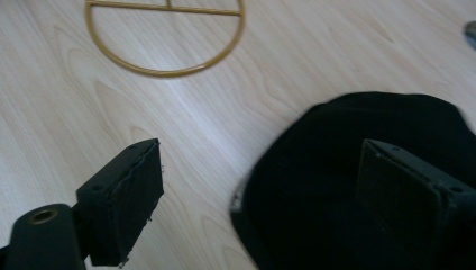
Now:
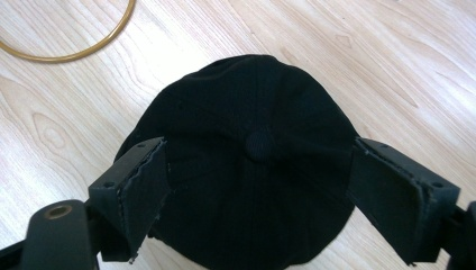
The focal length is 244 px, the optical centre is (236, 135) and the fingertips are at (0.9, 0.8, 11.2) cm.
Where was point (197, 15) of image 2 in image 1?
[304, 47]
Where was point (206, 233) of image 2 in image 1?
out of view
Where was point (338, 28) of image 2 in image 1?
[437, 75]
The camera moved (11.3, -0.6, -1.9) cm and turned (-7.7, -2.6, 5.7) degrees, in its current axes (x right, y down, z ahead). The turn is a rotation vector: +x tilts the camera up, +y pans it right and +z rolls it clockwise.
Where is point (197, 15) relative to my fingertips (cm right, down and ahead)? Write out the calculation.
Same point in image 1: (304, 47)
Lens distortion: small
Without the rotation = (304, 47) rotated by (7.7, 2.6, -5.7) degrees = (309, -1)
Disparity in x = 309 - 197 = 112 px
Pixels from centre = 309 - 236 = 73 px
Depth = (focal length * move right - pixels from centre * move ahead) / disparity = (244 * 11.3 - 73 * (-1.9)) / 112 = (2757.2 - (-138.7)) / 112 = 2895.9 / 112 = 25.9 cm
Right of the camera ≈ -4.3 cm
Down from the camera ≈ -12.8 cm
From the fingertips = (right, down, depth) - fingertips = (-4.3, -12.8, 25.9) - (0.9, 0.8, 11.2) = (-5.2, -13.6, 14.7) cm
Between the fingers? no
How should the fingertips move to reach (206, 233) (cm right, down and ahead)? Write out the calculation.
Same point in image 1: out of view, so can't triangulate
Depth ≈ 16.0 cm
Right of the camera = (x - centre x) * depth / focal length = (206 - 236) * 16.0 / 244 = -2.0 cm
Down from the camera = (y - centre y) * depth / focal length = (233 - 135) * 16.0 / 244 = 6.4 cm
From the fingertips = (right, down, depth) - fingertips = (-2.0, 6.4, 16.0) - (0.9, 0.8, 11.2) = (-2.9, 5.6, 4.8) cm
Between the fingers? no
